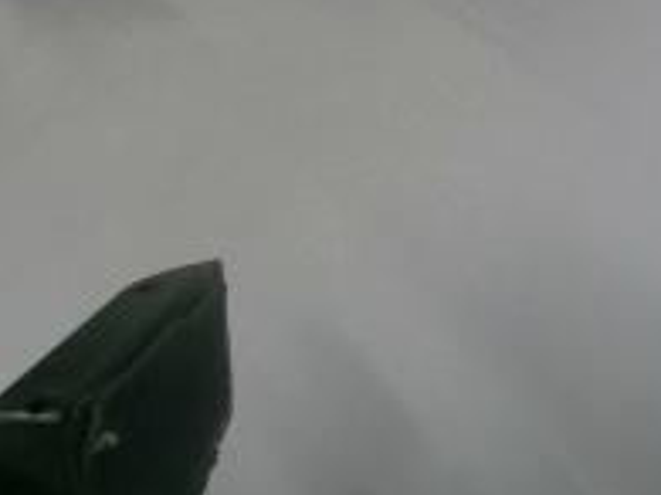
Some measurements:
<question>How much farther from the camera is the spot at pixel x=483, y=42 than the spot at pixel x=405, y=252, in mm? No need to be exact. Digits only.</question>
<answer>43</answer>
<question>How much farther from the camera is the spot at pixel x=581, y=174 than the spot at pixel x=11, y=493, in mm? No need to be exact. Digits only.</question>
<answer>111</answer>
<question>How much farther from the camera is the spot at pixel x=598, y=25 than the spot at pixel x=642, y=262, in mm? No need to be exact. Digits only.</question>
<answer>54</answer>
